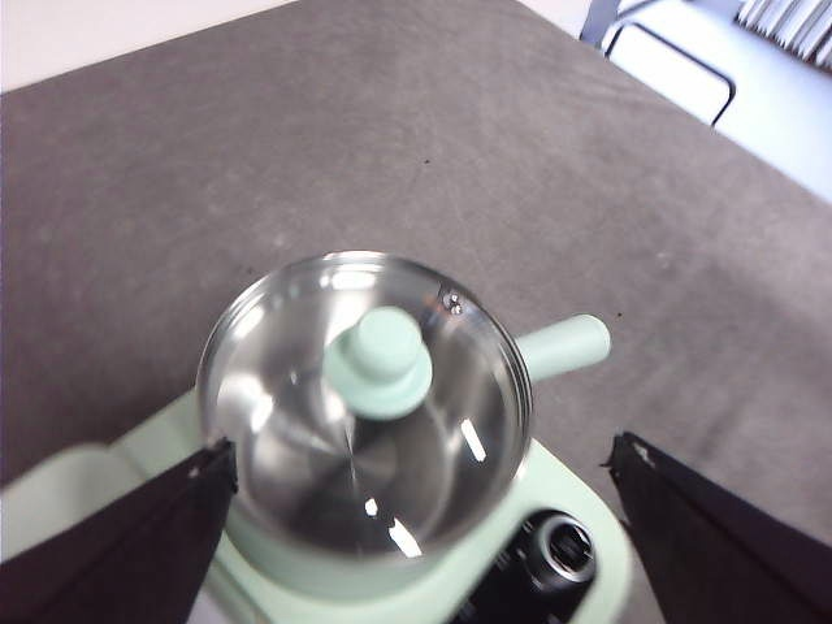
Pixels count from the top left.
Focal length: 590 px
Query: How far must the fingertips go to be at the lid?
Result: 0.134 m
